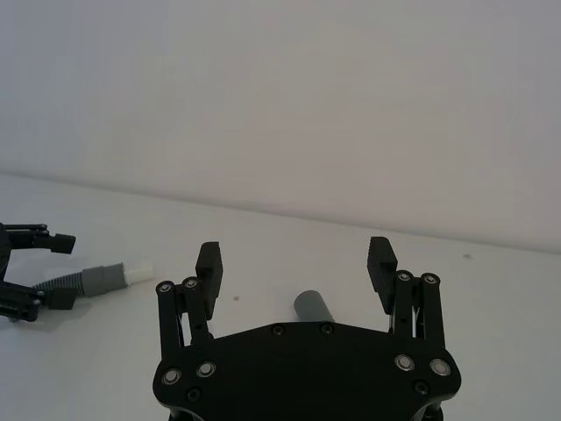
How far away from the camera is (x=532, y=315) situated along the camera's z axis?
13.65 inches

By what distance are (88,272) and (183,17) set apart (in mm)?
289

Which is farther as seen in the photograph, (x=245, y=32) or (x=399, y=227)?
(x=399, y=227)

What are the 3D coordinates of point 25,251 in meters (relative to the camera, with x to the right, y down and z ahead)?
(-0.293, 0.047, 0.389)

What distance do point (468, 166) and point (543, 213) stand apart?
113mm

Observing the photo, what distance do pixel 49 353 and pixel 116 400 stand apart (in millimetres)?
79

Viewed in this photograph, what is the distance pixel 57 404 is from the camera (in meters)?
0.257

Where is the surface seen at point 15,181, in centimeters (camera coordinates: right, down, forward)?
(-40.2, -4.3, 51.4)

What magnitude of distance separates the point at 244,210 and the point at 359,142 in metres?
0.183

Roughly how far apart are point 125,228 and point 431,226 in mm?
395

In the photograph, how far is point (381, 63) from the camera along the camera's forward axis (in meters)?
0.362

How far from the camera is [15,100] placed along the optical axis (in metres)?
0.469

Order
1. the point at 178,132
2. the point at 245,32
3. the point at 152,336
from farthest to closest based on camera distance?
1. the point at 178,132
2. the point at 245,32
3. the point at 152,336

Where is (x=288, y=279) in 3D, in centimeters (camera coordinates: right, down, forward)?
(0.7, 7.5, 37.8)

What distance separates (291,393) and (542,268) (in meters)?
0.436

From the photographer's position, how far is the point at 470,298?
1.192 feet

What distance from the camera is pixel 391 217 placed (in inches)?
17.93

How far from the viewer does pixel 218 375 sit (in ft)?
0.335

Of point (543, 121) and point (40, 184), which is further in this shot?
point (40, 184)

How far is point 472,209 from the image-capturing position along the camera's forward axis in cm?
42.8

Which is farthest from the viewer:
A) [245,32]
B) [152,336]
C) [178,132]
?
[178,132]

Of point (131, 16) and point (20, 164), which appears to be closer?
point (131, 16)

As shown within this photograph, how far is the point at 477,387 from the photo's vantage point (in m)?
0.280
